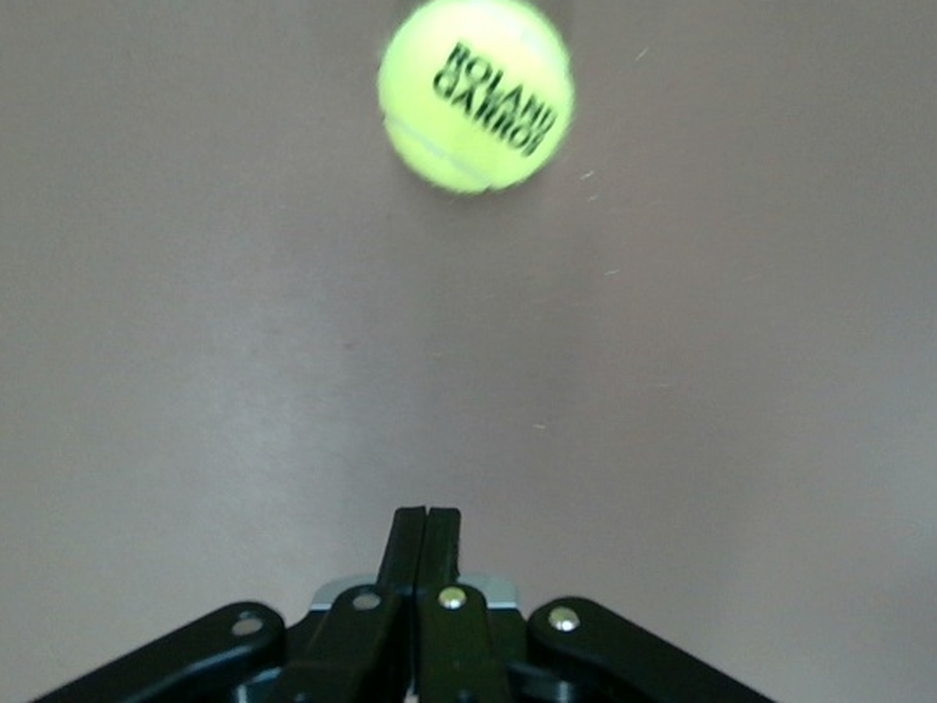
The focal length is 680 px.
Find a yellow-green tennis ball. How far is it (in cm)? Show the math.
Position in the image: (474, 86)
Edges: (383, 108), (569, 71)
Size in the image = √((569 - 383)² + (108 - 71)²) = 190 px
Physical size ≈ 6.3 cm
Depth = focal length · physical size / size in the image = 680 · 6.3 / 190 = 22.5 cm
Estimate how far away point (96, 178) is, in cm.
26.6
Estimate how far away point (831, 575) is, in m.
0.395
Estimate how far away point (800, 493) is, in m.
0.369
